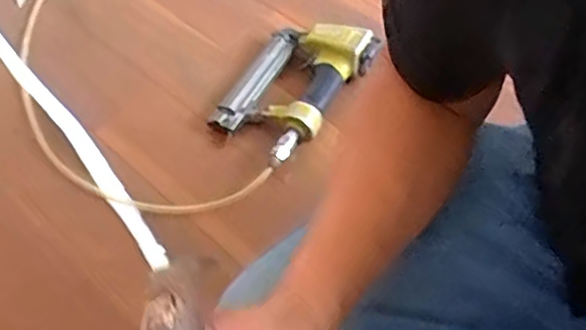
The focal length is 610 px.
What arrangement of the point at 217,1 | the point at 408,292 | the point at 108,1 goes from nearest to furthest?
the point at 408,292, the point at 108,1, the point at 217,1

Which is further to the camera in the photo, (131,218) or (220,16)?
(220,16)

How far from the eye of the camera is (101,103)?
4.109 ft

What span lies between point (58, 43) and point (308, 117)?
1.861 feet

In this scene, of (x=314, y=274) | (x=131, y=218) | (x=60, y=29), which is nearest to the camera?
(x=314, y=274)

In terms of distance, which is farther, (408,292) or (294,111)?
(294,111)

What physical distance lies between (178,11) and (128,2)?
0.149 meters

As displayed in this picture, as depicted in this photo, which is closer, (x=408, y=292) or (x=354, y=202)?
(x=354, y=202)

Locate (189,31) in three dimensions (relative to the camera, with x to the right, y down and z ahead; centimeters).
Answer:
(-24.4, -31.5, 144.3)

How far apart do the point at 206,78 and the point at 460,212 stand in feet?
3.422

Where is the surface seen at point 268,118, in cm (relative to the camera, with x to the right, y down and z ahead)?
(-3.4, -6.5, 86.5)

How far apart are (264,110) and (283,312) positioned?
52.8cm

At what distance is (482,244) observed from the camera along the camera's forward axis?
0.506 metres

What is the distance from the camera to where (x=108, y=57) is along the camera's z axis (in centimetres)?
125.2

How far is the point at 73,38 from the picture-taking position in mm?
1169

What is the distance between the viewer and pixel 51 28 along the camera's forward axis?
111.1 cm

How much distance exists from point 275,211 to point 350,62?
0.852 feet

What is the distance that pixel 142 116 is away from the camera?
4.370ft

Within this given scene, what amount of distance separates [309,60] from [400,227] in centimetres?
55.0

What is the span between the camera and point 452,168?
18.70 inches

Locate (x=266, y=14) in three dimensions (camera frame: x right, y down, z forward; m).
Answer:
(-0.069, -0.396, 1.614)

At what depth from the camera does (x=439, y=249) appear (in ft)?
1.680

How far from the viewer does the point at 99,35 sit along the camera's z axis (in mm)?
1228
